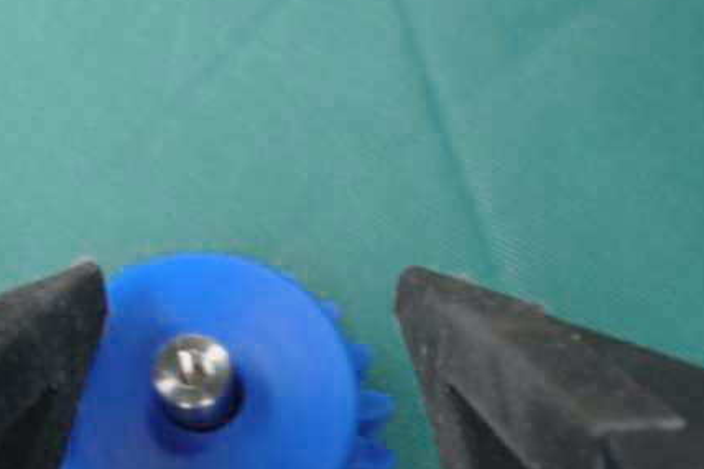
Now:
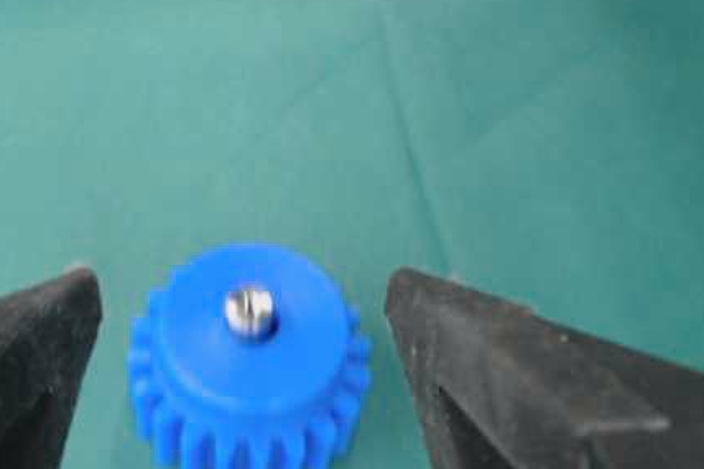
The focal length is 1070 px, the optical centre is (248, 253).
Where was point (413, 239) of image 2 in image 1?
[437, 211]
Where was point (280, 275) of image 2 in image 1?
[243, 305]
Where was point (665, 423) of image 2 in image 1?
on the gripper
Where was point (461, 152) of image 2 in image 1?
[496, 79]
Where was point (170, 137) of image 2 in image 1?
[82, 76]
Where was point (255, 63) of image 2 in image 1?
out of view
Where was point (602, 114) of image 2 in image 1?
[689, 15]
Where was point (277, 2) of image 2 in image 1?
out of view
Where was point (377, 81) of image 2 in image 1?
out of view
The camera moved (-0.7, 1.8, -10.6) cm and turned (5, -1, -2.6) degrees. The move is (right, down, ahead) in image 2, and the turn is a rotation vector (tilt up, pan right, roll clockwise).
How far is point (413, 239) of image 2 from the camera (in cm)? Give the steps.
Same point in image 1: (437, 211)
Lens distortion: small
Without the rotation = (437, 211) rotated by (-5, 1, 2.6) degrees = (456, 314)
Shift in y = 314 − 239 = 75 px
Pixels from centre = 314 − 253 = 61 px
Depth = (focal length × move down − pixels from centre × move ahead) / shift = (1070 × 1.8 − 61 × (-10.6)) / 75 = (1926 − (-646.6)) / 75 = 2572.6 / 75 = 34.3 cm
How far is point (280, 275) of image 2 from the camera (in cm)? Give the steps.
Same point in image 1: (243, 305)
Lens distortion: small
Without the rotation = (243, 305) rotated by (-5, 1, 2.6) degrees = (257, 399)
Shift in y = 399 − 275 = 124 px
Pixels from centre = 399 − 253 = 146 px
Depth = (focal length × move down − pixels from centre × move ahead) / shift = (1070 × 1.8 − 146 × (-10.6)) / 124 = (1926 − (-1547.6)) / 124 = 3473.6 / 124 = 28.0 cm
